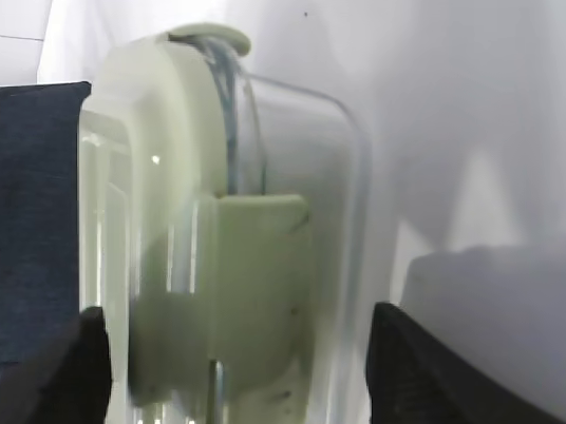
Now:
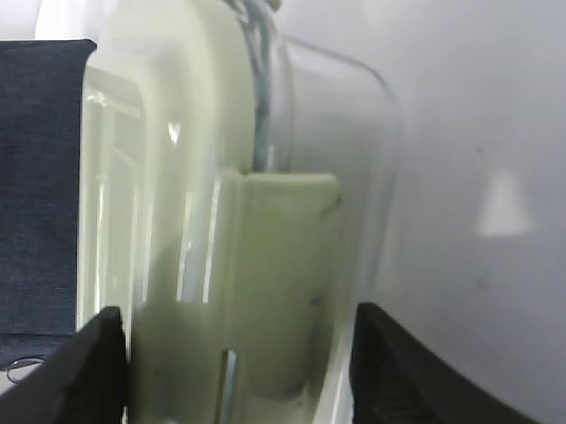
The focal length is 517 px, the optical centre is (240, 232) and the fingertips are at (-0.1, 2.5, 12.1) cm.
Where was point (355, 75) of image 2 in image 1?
[319, 105]
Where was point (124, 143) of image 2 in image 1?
[116, 179]
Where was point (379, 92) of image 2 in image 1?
[343, 119]
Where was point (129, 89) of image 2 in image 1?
[117, 128]
